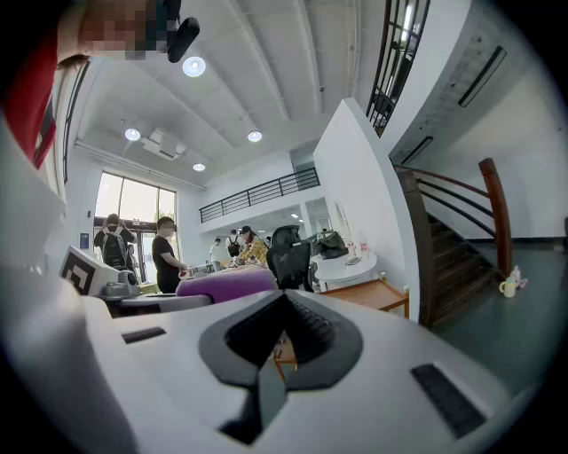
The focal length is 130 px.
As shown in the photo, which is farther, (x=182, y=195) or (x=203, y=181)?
(x=203, y=181)

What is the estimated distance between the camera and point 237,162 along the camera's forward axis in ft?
17.61

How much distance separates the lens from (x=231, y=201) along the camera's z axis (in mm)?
5368

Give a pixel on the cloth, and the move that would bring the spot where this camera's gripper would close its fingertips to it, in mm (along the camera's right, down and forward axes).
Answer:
(225,284), offset (-60, 16, 38)

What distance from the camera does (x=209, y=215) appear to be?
5591mm

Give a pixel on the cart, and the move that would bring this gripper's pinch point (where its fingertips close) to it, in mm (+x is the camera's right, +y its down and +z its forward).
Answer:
(374, 295), offset (413, 260, 384)

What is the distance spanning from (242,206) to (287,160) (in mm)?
2528

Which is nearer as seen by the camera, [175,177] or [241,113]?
[241,113]

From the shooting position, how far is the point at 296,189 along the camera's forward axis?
4.78m

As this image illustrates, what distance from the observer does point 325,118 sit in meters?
4.49

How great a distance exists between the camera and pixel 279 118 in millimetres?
4193

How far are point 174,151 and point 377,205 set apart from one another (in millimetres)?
5686

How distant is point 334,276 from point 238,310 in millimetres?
739

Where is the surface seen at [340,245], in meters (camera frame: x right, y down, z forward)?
(0.593, 0.202, 1.317)

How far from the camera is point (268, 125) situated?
439.6 cm

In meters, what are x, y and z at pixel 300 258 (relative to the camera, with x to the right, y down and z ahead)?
(0.149, 0.281, 1.124)

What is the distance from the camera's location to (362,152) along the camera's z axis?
0.88 meters

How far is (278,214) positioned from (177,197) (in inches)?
167.80

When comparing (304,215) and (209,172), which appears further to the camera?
(209,172)
